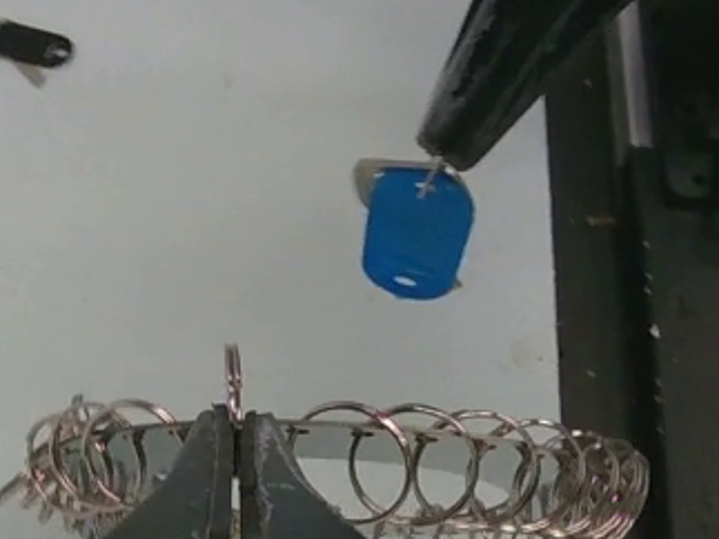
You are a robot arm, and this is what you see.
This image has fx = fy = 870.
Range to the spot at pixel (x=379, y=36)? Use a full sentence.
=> The camera sees the spot at pixel (x=379, y=36) at a depth of 47.8 cm.
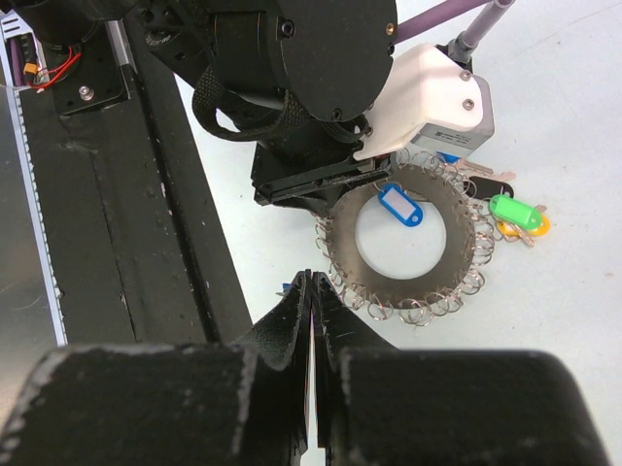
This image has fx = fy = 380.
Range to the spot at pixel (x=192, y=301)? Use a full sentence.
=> The camera sees the spot at pixel (x=192, y=301) at a depth of 34.3 cm.
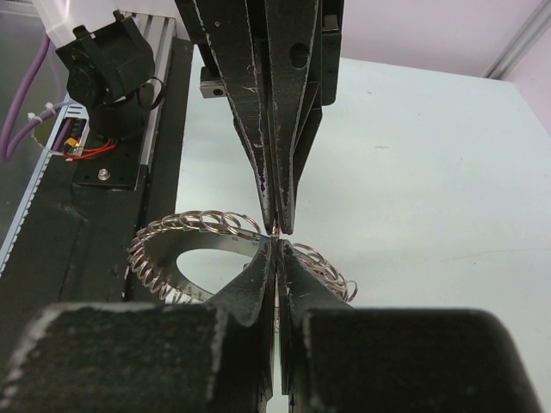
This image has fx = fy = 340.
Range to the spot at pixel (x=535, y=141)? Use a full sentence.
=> The camera sees the spot at pixel (x=535, y=141) at a depth of 63.4 cm.
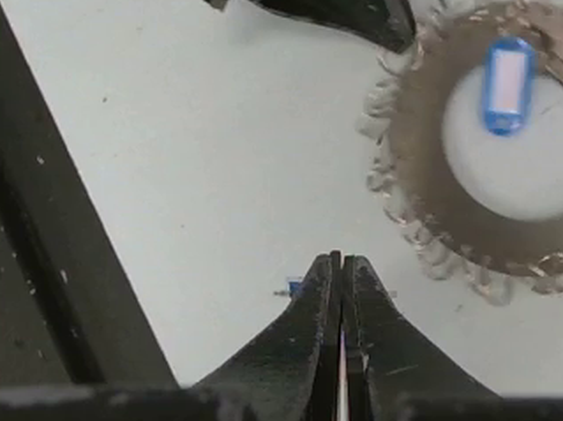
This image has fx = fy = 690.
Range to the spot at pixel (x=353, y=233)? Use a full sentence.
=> The camera sees the spot at pixel (x=353, y=233) at a depth of 32.9 cm.
